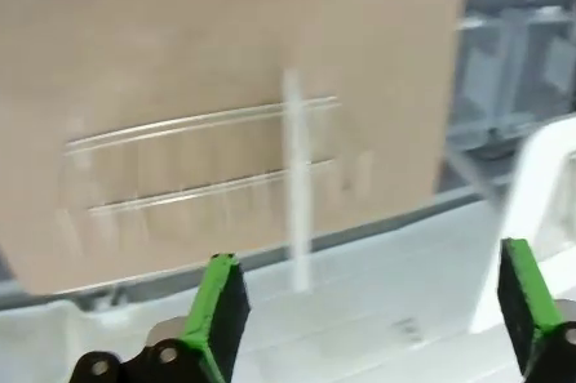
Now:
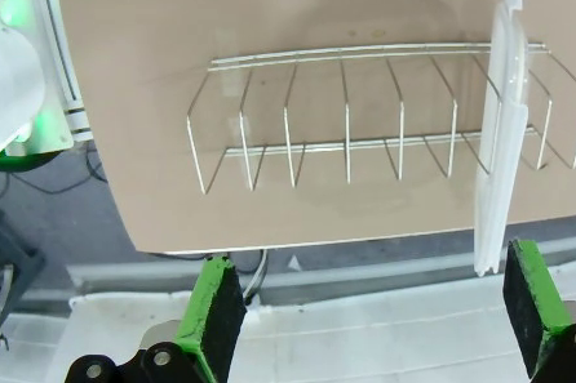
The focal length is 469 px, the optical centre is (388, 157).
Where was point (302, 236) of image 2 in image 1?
[159, 266]
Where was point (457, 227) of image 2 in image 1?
[281, 242]
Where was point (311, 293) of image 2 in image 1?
[171, 284]
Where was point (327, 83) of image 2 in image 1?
[161, 150]
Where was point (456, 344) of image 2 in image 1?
[311, 315]
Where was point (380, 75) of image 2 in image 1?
[202, 139]
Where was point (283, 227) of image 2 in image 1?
[143, 261]
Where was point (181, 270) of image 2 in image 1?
hidden
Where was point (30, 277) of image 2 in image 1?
out of view
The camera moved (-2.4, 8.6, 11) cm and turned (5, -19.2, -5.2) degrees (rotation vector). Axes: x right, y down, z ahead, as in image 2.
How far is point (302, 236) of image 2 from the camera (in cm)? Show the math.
Same point in image 1: (159, 266)
Lens distortion: too large to triangulate
Estimated depth ≈ 48.5 cm
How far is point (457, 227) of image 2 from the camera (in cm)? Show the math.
Same point in image 1: (281, 242)
Lens distortion: small
Without the rotation = (281, 242) rotated by (-5, 19.2, 5.2) degrees = (430, 280)
Shift in y = 280 - 227 = 53 px
Pixels from centre = 280 - 157 = 123 px
Depth = (focal length · move down - pixels from centre · move ahead) / shift = (469 · 8.6 - 123 · 11) / 53 = (4033.4 - 1353) / 53 = 2680.4 / 53 = 50.6 cm
